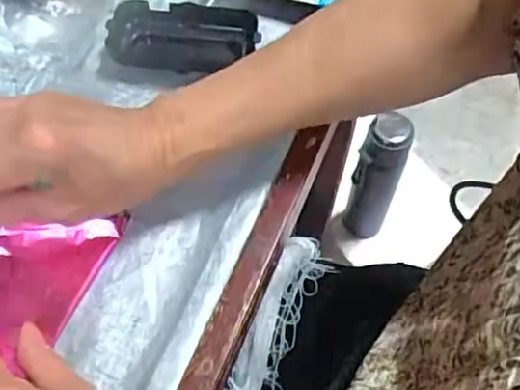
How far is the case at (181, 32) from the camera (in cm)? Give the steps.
Endpoints: (106, 34), (257, 41)
True span ≈ 11.4 cm
Span in the image = √((257 − 106)² + (41 − 34)²) = 151 px
Focal length ≈ 620 px
Depth = focal length × true span ÷ span in the image = 620 × 11.4 ÷ 151 = 46.8 cm
